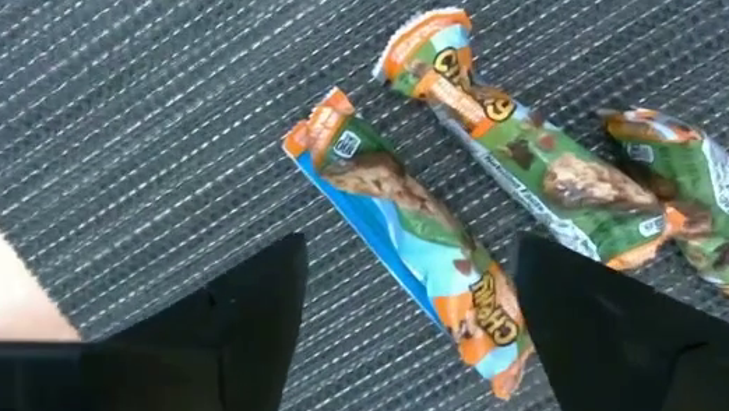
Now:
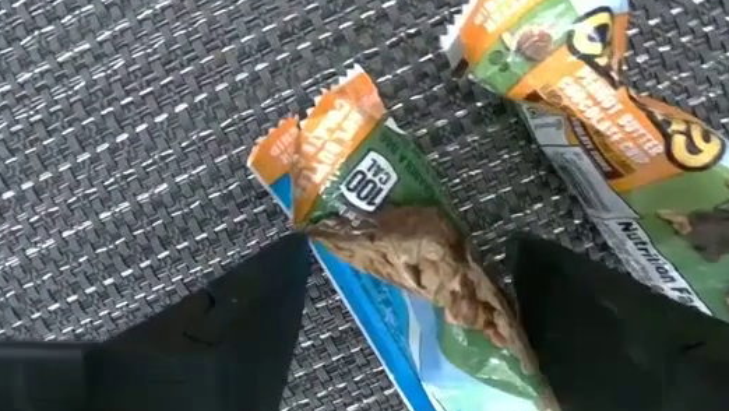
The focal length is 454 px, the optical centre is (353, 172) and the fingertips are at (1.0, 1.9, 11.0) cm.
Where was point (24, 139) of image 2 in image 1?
[150, 152]
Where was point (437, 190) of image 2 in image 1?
[384, 145]
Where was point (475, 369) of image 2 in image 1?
[421, 234]
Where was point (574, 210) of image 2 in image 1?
[469, 157]
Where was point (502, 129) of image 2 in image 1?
[420, 114]
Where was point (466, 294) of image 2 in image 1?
[406, 192]
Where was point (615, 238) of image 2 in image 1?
[487, 167]
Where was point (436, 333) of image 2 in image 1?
[397, 218]
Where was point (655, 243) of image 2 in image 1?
[503, 165]
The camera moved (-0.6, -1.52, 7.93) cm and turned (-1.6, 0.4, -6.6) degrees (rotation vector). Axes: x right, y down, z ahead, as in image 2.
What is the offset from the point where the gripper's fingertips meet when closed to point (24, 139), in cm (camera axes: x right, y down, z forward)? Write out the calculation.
In image 1: (150, 152)
Lens distortion: small
With the camera's turn undone = (150, 152) rotated by (1.6, -0.4, 6.6) degrees = (150, 116)
Disparity in x = 150 - 24 = 126 px
Pixels from centre = 150 - 353 = -203 px
Depth = (focal length · move right - pixels from centre · move ahead) / disparity = (454 · (-0.6) - (-203) · 7.93) / 126 = (-272.4 - (-1609.79)) / 126 = 1337.39 / 126 = 10.6 cm
Right of the camera = (x - centre x) · depth / focal length = (24 - 353) · 10.6 / 454 = -7.7 cm
Down from the camera = (y - centre y) · depth / focal length = (139 - 172) · 10.6 / 454 = -0.8 cm
Offset = (right, down, depth) - fingertips = (-7.7, -0.8, 10.6) - (1.0, 1.9, 11.0) = (-8.7, -2.7, -0.4) cm
Between the fingers? no
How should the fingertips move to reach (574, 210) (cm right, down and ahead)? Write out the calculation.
In image 1: (469, 157)
Lens distortion: small
With the camera's turn undone = (469, 157) rotated by (1.6, -0.4, 6.6) degrees = (467, 158)
Disparity in x = 467 - 574 = -107 px
Pixels from centre = 467 - 353 = 114 px
Depth = (focal length · move right - pixels from centre · move ahead) / disparity = (454 · (-0.6) - 114 · 7.93) / (-107) = (-272.4 - 904.02) / (-107) = -1176.42 / (-107) = 11.0 cm
Right of the camera = (x - centre x) · depth / focal length = (574 - 353) · 11.0 / 454 = 5.4 cm
Down from the camera = (y - centre y) · depth / focal length = (210 - 172) · 11.0 / 454 = 0.9 cm
Offset = (right, down, depth) - fingertips = (5.4, 0.9, 11.0) - (1.0, 1.9, 11.0) = (4.4, -1.0, 0.0) cm
Between the fingers? maybe
